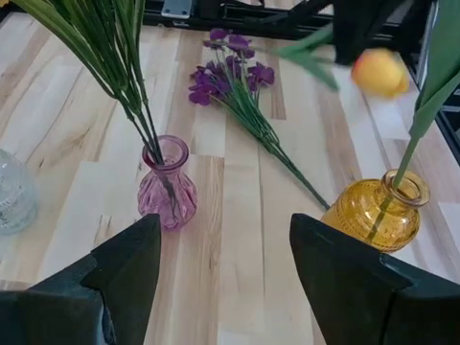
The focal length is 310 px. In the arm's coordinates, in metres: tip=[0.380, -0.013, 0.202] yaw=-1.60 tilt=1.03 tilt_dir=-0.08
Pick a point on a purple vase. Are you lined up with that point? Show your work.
Purple vase: at (166, 182)
Spot straight below the gripper: below the image
Offset right in the image ≈ -0.028 m
Offset up in the image ≈ 0.111 m
Image right, in the arm's axes = (cos(yaw), sin(yaw)) = (cos(-1.60), sin(-1.60)) = (-0.029, -1.000)
Image up, in the arm's axes = (-sin(yaw), cos(yaw)) = (1.000, -0.029)
Move = offset right * image right + offset up * image up = -0.028 * (-0.029, -1.000) + 0.111 * (1.000, -0.029) = (0.112, 0.025) m
Target = tip + move = (0.380, -0.013) + (0.112, 0.025) = (0.492, 0.012) m
Length of the move = sqrt(0.112^2 + 0.025^2) = 0.115 m
Lined up (within 0.02 m)? 0.115 >= 0.02, so no
